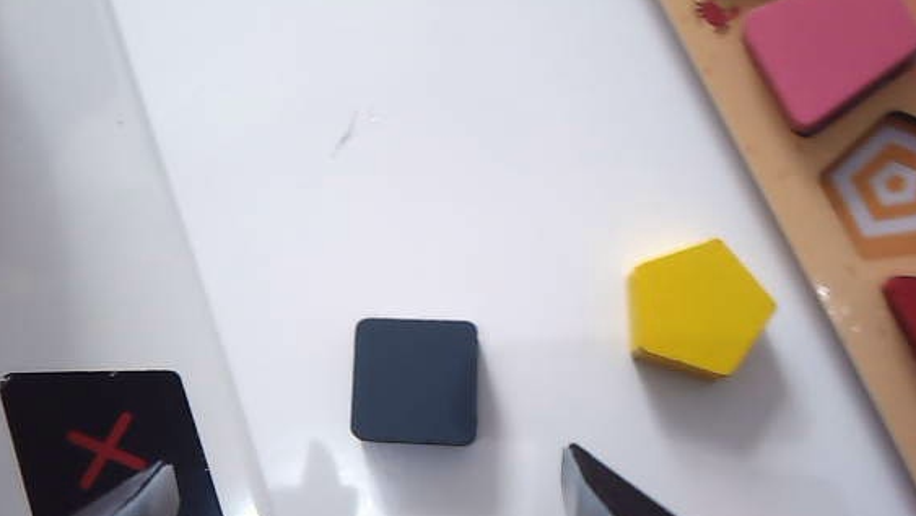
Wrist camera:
<question>If the image were wrongly displayed as its mirror image, which way would one look from the cube located at (412, 365) to find the yellow pentagon, left or right?</question>
<answer>left</answer>
<question>Tallying items from right to left across the image, does the yellow pentagon get tallied before the cube located at (412, 365)?</question>
<answer>yes</answer>
<question>In normalised coordinates running from -1 at the left edge to +1 at the right edge, is the wooden puzzle board located at (788, 161)'s horizontal coordinate negative or positive?</question>
<answer>positive</answer>
